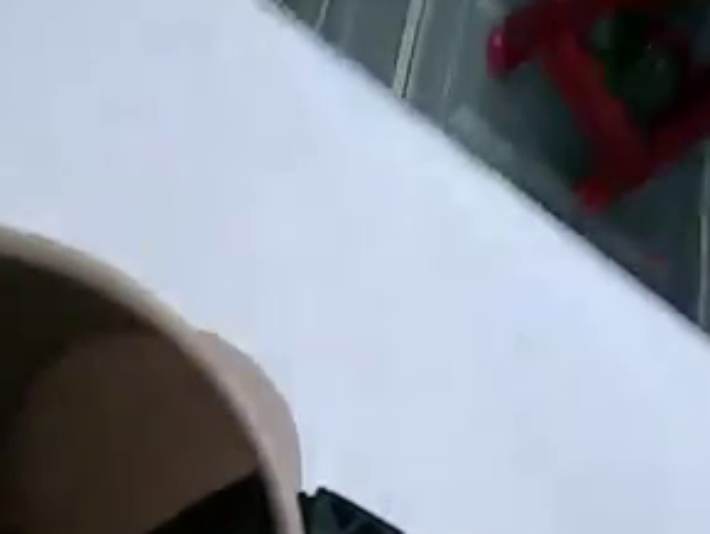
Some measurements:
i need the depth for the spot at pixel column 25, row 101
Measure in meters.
0.39
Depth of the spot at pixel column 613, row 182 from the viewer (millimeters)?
1810
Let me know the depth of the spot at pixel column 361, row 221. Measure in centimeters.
46
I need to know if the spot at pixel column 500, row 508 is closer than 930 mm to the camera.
yes
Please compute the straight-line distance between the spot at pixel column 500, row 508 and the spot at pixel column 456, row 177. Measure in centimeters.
15
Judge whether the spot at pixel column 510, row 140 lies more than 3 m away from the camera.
no
